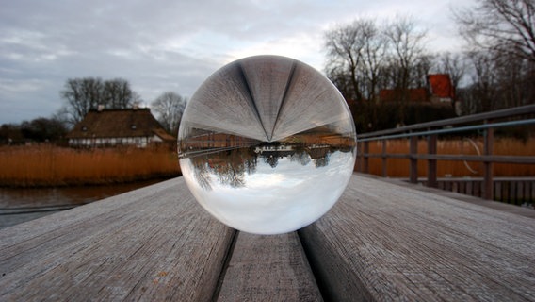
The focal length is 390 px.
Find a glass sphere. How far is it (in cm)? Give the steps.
Pixel: (267, 144)
Edge pixels: (218, 71), (317, 218)
Size in the image = √((317 - 218)² + (218 - 71)²) = 177 px
Real size ≈ 8.0 cm
Depth = focal length × real size / size in the image = 390 × 8.0 / 177 = 17.6 cm
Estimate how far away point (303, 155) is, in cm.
17.1
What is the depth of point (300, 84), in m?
0.178
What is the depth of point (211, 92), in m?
0.179
